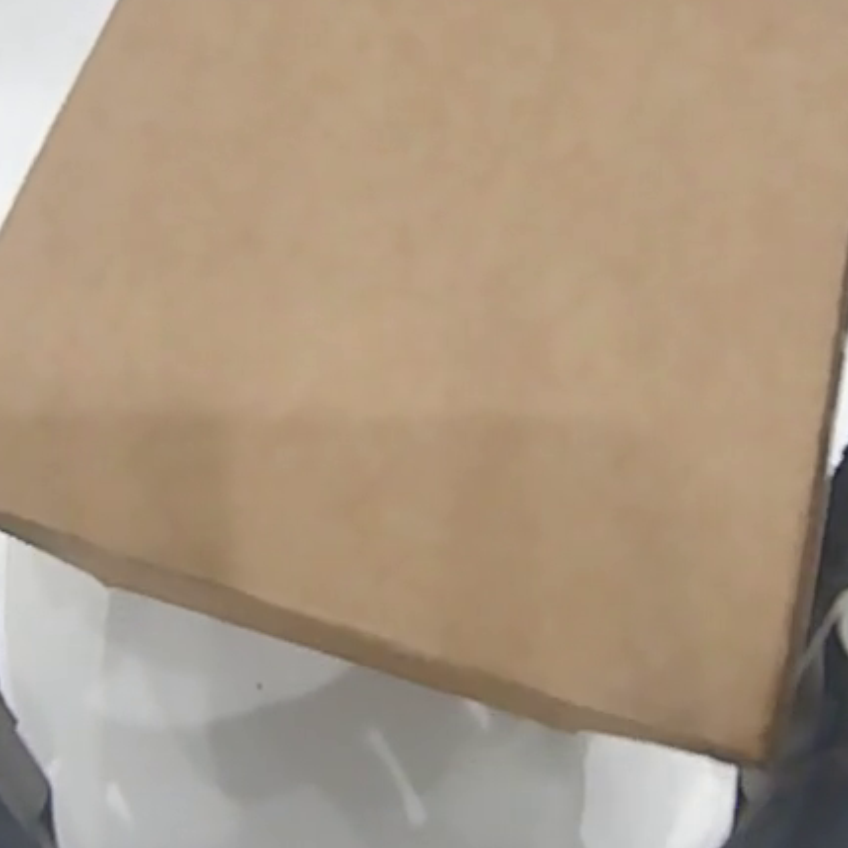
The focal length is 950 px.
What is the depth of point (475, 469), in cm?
8.3
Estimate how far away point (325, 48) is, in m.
0.11
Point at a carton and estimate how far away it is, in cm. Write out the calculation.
Location: (447, 265)
Edges: (30, 171), (843, 342)
Span in pixels = √((843 − 30)² + (342 − 171)²) = 831 px
Physical span ≈ 8.2 cm
Depth = focal length × physical span / span in pixels = 950 × 8.2 / 831 = 9.4 cm
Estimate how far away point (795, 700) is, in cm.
8.1
